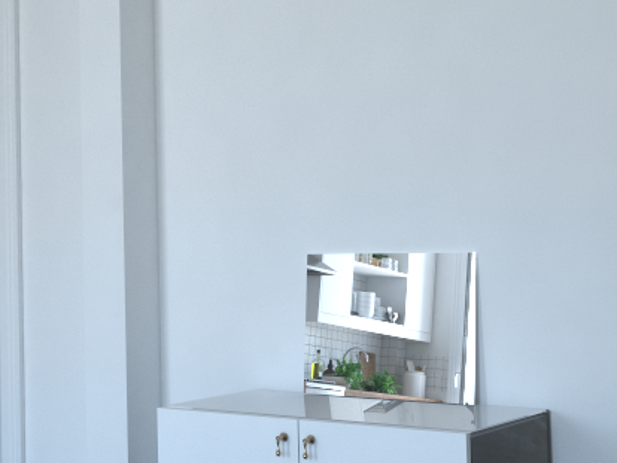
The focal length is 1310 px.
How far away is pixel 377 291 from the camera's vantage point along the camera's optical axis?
182 inches

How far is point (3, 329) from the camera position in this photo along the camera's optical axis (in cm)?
577

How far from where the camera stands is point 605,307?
4.16m

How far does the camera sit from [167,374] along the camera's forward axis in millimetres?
5245

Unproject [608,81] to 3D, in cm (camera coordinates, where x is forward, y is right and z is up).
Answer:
(414, 94, 47)

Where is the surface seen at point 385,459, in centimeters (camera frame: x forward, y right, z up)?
(398, 23, -68)

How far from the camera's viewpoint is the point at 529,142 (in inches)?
169

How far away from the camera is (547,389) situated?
4281 millimetres

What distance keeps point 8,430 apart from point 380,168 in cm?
222

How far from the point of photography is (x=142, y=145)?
5193 mm

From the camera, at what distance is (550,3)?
4248 mm

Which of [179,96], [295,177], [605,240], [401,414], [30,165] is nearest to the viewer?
[605,240]

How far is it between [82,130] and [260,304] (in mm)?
1026

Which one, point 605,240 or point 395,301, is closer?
point 605,240

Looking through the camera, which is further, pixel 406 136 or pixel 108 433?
pixel 108 433

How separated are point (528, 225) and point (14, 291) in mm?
2478

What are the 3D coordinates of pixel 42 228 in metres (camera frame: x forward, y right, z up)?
(5.66, -1.15, 0.01)

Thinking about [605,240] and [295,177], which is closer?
[605,240]

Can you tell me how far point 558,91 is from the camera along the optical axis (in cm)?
424

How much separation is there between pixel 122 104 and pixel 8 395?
1.49m

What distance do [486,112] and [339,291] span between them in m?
0.85

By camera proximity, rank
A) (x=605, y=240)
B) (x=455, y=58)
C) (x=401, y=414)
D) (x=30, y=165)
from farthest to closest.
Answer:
(x=401, y=414) > (x=30, y=165) > (x=455, y=58) > (x=605, y=240)

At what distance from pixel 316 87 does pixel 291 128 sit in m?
0.19
